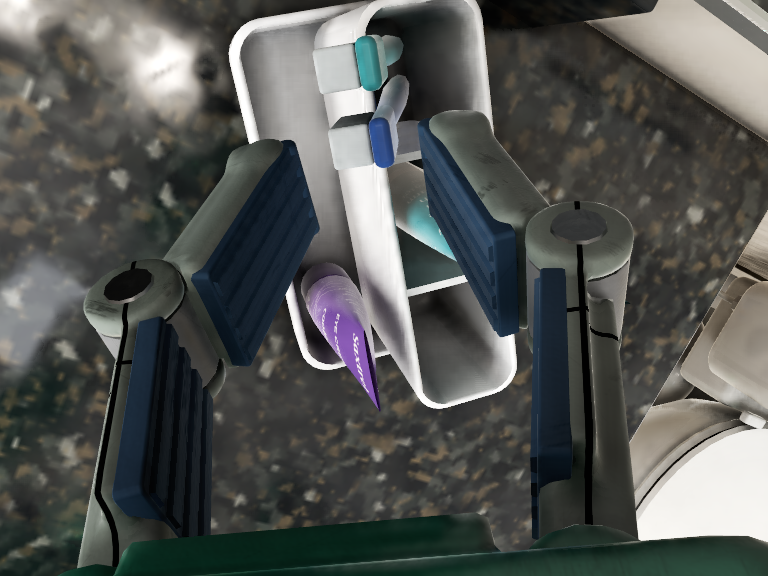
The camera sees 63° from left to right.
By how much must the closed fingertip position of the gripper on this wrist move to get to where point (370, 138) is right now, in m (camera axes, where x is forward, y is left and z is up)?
(0.025, -0.001, 0.018)

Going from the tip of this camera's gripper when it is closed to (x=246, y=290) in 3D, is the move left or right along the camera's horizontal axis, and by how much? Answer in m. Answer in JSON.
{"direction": "left", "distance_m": 0.020}

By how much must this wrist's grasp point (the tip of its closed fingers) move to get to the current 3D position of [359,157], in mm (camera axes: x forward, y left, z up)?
(27, 2, 14)

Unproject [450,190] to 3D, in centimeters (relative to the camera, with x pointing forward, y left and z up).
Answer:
(11.0, -1.2, 1.7)

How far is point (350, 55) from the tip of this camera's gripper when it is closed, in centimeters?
4.0

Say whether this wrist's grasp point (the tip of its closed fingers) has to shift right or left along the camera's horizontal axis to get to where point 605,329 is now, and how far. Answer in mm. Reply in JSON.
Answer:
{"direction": "right", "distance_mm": 33}

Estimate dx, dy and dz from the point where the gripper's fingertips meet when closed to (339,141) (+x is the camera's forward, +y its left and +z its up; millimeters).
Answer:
(25, 7, 18)

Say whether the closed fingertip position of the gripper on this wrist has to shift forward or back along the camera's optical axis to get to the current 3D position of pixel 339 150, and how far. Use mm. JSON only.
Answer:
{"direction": "forward", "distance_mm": 26}

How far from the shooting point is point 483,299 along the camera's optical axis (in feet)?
0.356

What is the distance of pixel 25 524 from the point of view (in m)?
0.348

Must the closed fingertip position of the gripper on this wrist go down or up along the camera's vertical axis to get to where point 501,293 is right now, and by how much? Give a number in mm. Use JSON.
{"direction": "down", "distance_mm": 18}

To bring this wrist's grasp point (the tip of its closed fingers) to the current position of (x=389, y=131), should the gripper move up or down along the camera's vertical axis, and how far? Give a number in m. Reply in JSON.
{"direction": "up", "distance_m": 0.020}

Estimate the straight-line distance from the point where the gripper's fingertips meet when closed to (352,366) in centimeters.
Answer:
14.7

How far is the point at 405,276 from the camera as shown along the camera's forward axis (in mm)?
266

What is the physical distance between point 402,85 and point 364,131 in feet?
0.376

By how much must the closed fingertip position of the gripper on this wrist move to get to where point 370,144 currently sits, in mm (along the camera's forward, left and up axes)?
(26, -1, 17)

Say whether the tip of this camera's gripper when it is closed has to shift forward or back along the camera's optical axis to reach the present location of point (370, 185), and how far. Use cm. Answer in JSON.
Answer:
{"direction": "forward", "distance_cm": 12.6}

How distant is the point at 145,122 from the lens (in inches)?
11.81
